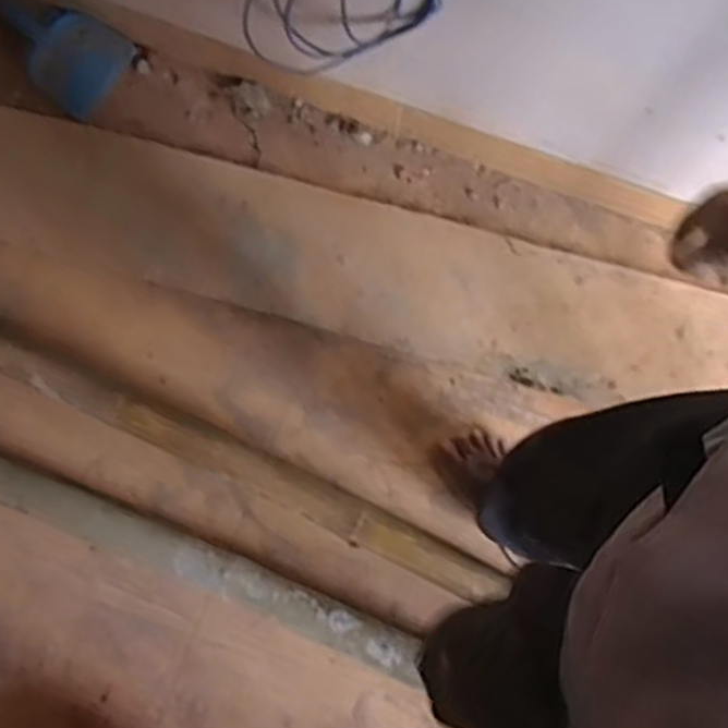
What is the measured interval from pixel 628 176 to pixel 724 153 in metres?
0.18

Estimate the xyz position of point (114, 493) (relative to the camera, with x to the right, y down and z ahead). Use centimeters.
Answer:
(-39.4, 20.5, 129.3)

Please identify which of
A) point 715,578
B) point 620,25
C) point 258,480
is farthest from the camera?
point 258,480

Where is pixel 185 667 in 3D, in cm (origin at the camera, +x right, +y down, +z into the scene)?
(-27.4, 46.6, 125.2)

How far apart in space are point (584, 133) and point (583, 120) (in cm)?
3.8

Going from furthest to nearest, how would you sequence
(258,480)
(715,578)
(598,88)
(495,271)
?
(495,271) → (258,480) → (598,88) → (715,578)

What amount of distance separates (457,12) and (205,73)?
1.812 feet

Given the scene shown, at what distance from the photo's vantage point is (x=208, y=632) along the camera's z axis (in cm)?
126.5

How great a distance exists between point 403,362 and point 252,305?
26.2 cm

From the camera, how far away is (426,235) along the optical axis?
1.38 metres

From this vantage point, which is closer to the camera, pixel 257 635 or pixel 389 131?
pixel 257 635

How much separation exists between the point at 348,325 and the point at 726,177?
0.59m

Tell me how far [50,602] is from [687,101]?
1151 mm

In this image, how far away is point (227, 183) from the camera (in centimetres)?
136.0

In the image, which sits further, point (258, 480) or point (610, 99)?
point (258, 480)

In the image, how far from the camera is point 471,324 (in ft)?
4.48

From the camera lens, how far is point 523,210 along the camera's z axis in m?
1.40

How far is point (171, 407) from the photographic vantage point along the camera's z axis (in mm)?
1349

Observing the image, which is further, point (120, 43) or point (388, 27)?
point (120, 43)

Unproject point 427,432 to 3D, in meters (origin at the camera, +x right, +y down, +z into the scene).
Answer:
(0.101, 0.111, 1.343)

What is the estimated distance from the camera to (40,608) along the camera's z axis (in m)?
1.26

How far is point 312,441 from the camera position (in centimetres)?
133.0

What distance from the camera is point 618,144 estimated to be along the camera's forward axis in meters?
1.22
